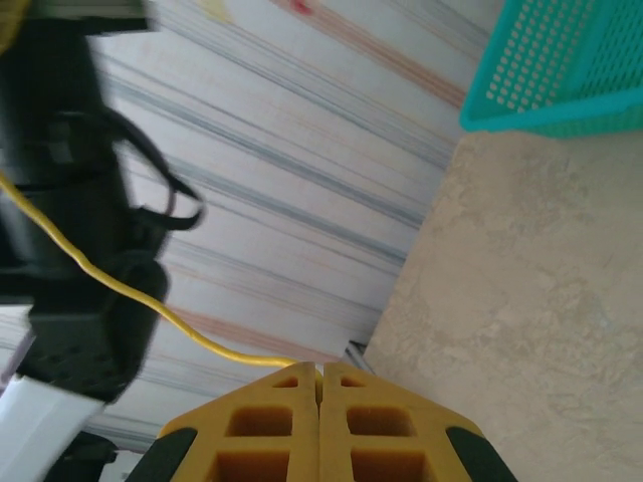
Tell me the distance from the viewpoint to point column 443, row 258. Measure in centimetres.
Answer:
56.6
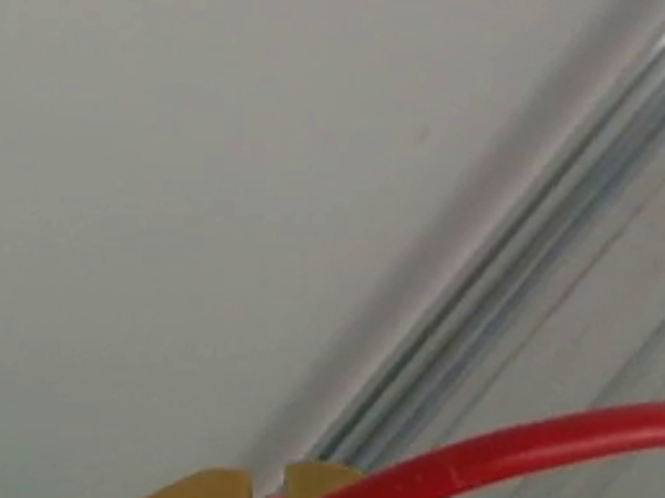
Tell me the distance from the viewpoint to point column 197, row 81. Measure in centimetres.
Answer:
61.7
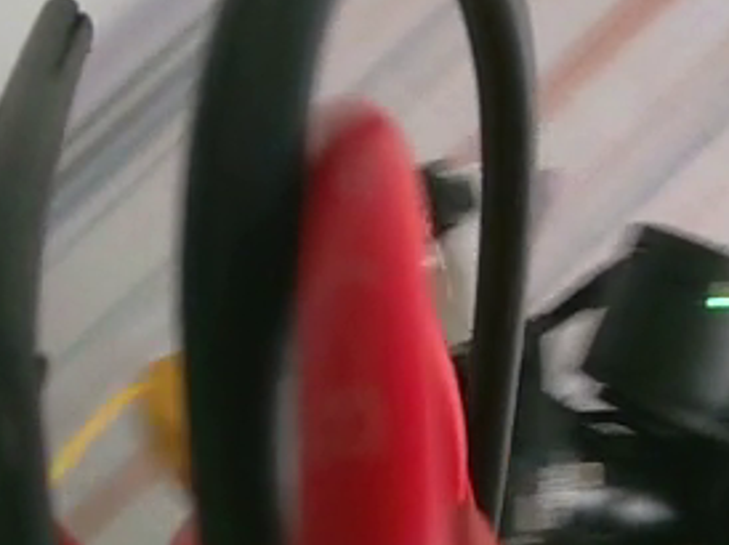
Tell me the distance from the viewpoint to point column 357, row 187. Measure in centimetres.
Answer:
6.5
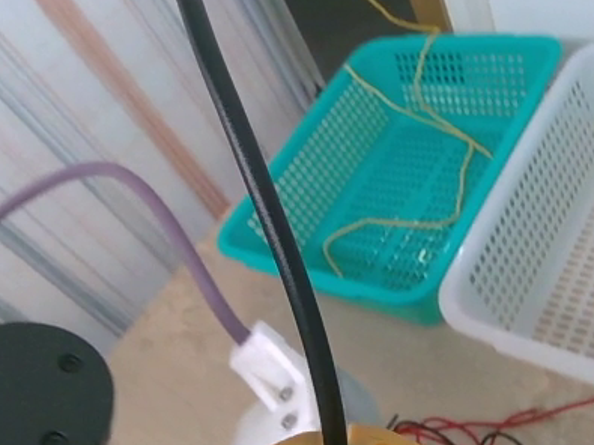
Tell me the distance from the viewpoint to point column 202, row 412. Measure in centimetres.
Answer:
62.6
